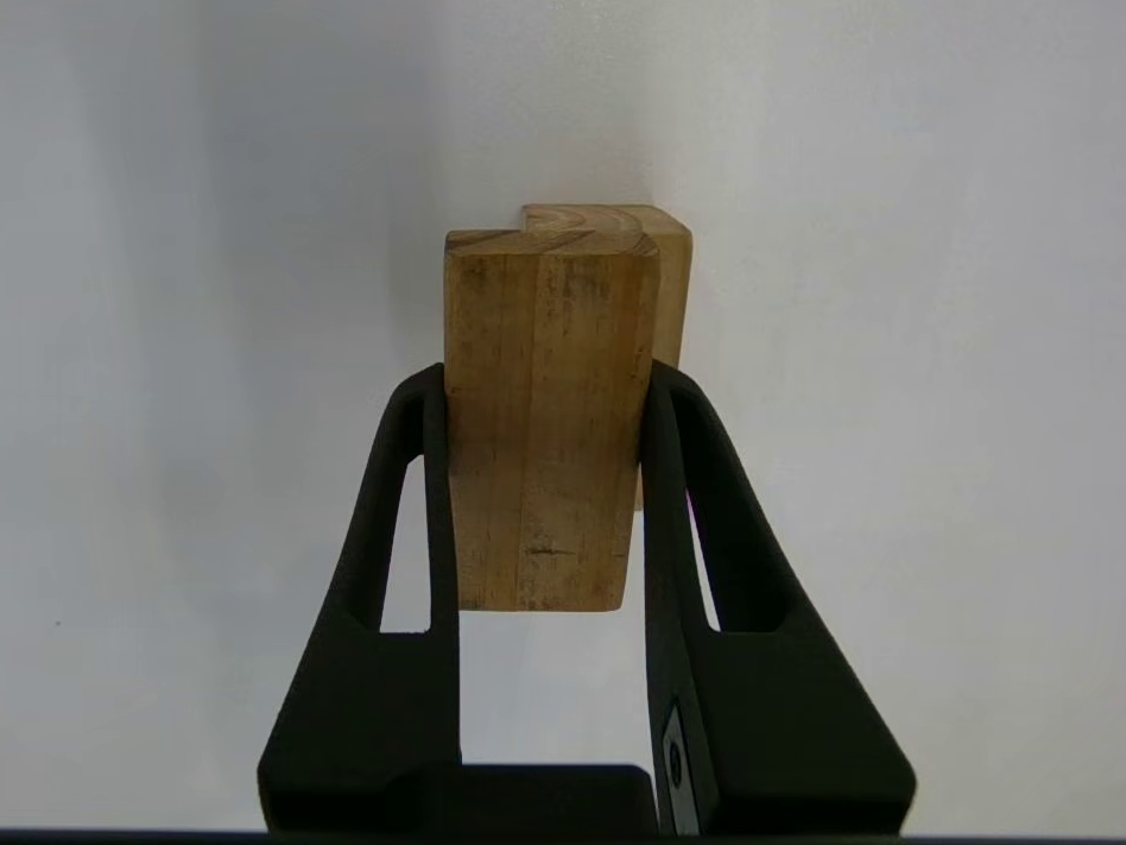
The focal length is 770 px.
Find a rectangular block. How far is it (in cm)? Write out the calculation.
Location: (549, 289)
Opposite edges: (448, 420), (639, 420)
Span in the image = 639 − 448 = 191 px
Physical span ≈ 3.3 cm
Depth = focal length × physical span ÷ span in the image = 770 × 3.3 ÷ 191 = 13.3 cm
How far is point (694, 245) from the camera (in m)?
0.173
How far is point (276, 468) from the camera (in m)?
0.188
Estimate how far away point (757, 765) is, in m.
0.074
